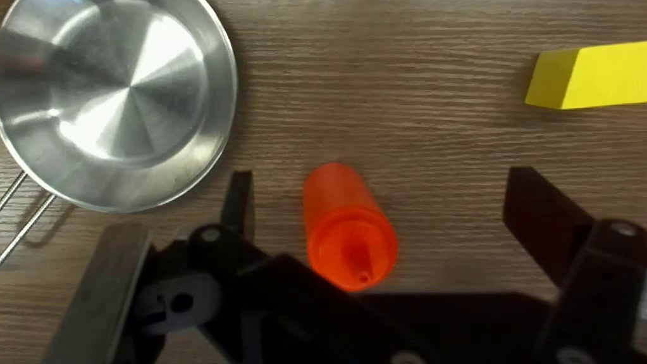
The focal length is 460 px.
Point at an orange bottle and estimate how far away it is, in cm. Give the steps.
Pixel: (346, 219)
Edges: (307, 251), (379, 205)
Apparent size = √((379 - 307)² + (251 - 205)²) = 85 px
Physical size ≈ 3.7 cm
Depth = focal length · physical size / apparent size = 460 · 3.7 / 85 = 20.0 cm
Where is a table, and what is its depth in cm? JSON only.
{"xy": [387, 47], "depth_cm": 26.5}
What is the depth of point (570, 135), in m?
0.264
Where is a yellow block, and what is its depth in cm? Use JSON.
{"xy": [608, 76], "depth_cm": 22.5}
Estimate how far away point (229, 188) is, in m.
0.140
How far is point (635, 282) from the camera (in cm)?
9.0
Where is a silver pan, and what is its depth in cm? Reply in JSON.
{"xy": [121, 85], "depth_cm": 27.5}
